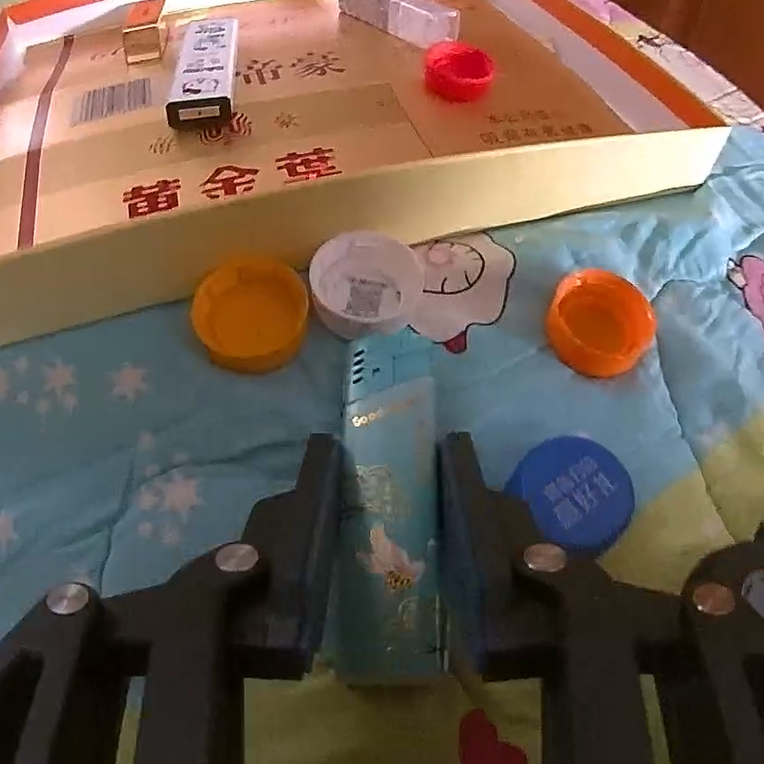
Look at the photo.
Stitching this image onto the right end of a panorama, would the blue cap @ x=569, y=495 sit nearer the stitch line than the far edge?
Answer:
no
After spinning the image half a turn, is the black-and-white box @ x=201, y=85 on the left-hand side?
Answer:
no
